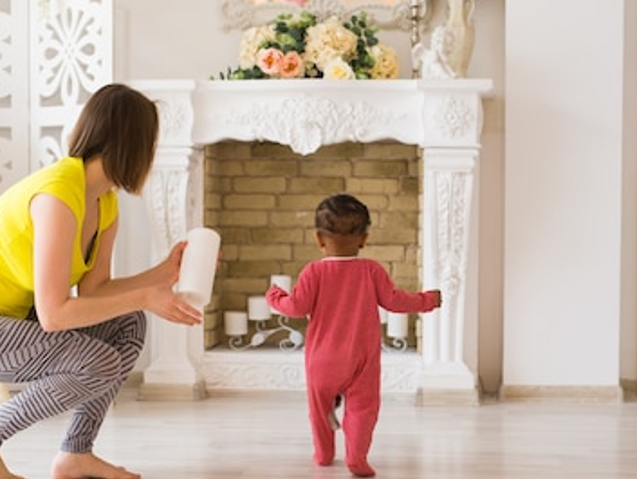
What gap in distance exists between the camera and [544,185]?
193 inches

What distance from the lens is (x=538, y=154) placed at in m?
4.89

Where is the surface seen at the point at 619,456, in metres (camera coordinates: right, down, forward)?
(0.80, 0.58, 3.82)

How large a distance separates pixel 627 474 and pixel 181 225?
1905mm

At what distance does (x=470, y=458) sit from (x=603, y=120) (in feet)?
5.09

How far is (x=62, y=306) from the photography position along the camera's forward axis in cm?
310

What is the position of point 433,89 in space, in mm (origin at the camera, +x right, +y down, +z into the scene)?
(382, -496, 4750)

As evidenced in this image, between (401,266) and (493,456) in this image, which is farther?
(401,266)

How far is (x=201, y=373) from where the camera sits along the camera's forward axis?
5.04 metres

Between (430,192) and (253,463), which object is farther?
(430,192)

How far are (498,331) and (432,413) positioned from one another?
0.65 m

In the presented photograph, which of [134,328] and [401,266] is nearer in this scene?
[134,328]

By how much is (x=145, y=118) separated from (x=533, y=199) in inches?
80.6

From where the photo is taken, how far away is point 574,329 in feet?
16.1

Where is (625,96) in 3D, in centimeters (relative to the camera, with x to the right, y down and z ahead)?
(110, -51, 513)

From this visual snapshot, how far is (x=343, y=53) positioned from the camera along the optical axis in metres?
4.85

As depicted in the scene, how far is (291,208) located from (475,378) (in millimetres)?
995

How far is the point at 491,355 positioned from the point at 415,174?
28.7 inches

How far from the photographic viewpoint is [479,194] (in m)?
5.10

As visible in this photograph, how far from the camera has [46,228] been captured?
307cm

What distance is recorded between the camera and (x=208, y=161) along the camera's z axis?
5132 millimetres
